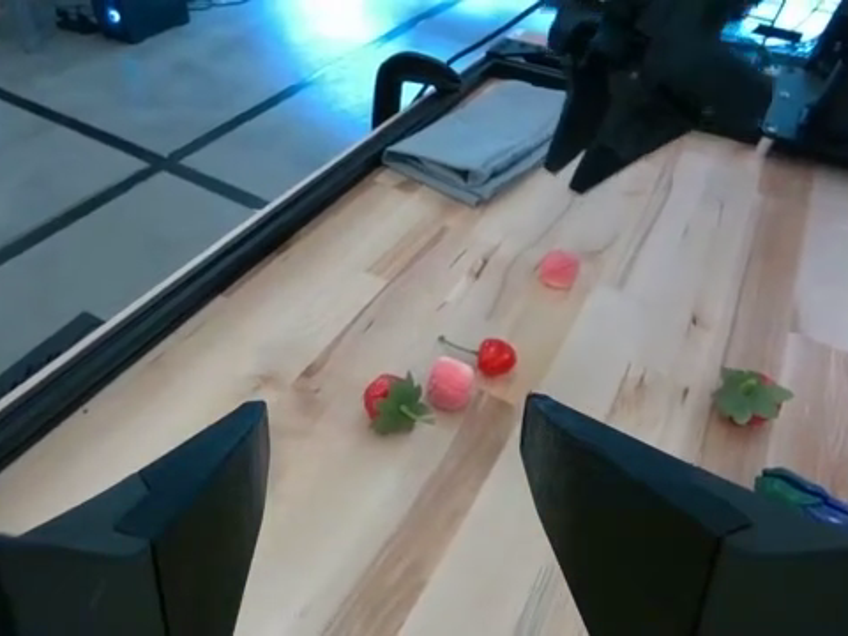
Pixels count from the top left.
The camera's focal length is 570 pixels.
- Is the strawberry at column 751, row 398 at a distance of less than 500 millimeters from the tips of the gripper fingers? Return a boolean.
- True
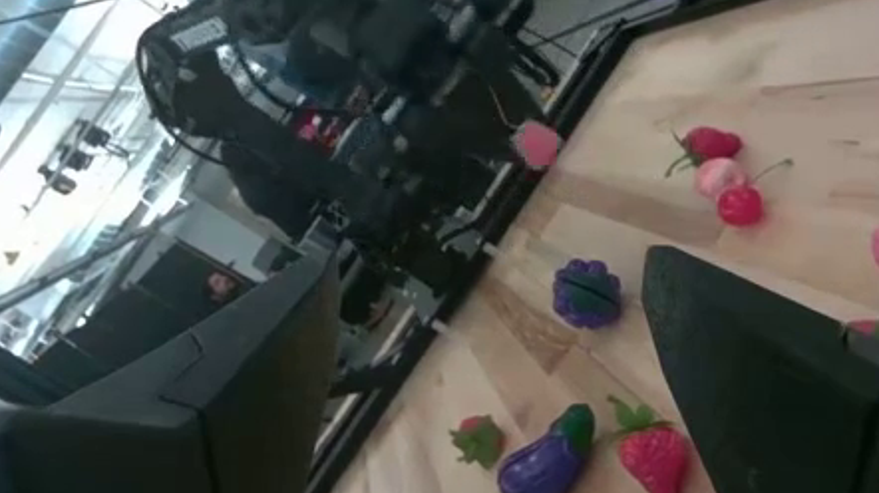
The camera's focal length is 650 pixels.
- Is the red cherry at column 740, row 205 at a distance of less than 200 millimeters from the tips of the gripper fingers? Return a boolean.
- False
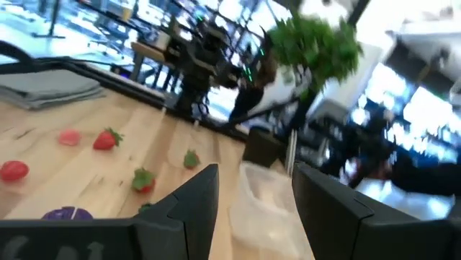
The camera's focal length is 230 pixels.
- Is the roundish dark purple fruit at a distance of less than 100 millimeters from the tips of the gripper fingers? Return a boolean.
- False
